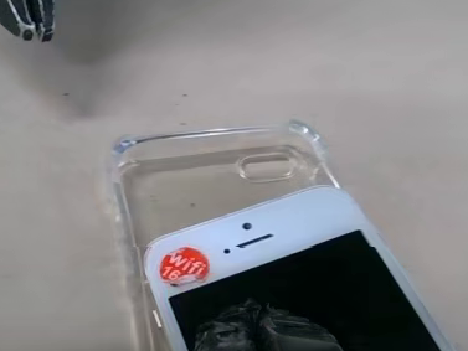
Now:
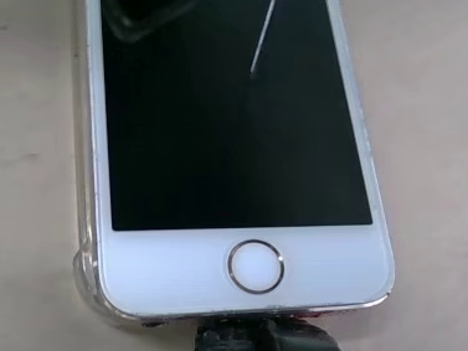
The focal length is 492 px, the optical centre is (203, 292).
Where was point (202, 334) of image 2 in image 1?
on the gripper
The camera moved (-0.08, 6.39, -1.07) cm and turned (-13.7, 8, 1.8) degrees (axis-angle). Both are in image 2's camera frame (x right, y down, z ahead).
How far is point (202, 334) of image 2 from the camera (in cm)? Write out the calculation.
In image 1: it moves with the camera, so can't triangulate
Estimated depth ≈ 8.8 cm
